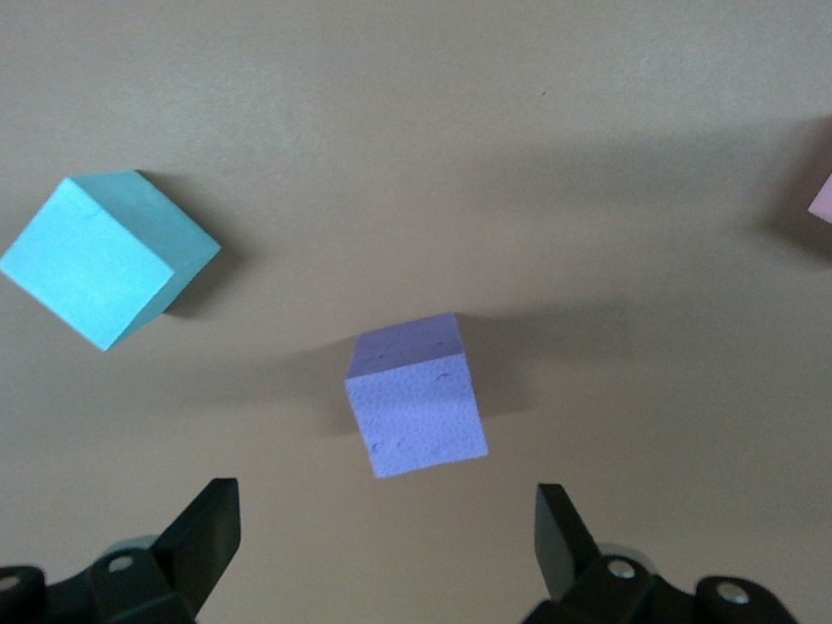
If this photo were rotated 180 degrees, which side would the light blue block @ [108, 252] be on, right or left?
Answer:
right
Suppose the light blue block @ [108, 252] got nudged directly toward the purple foam cube @ [408, 377]. Would it move to the left or right in the image?
Answer:
right
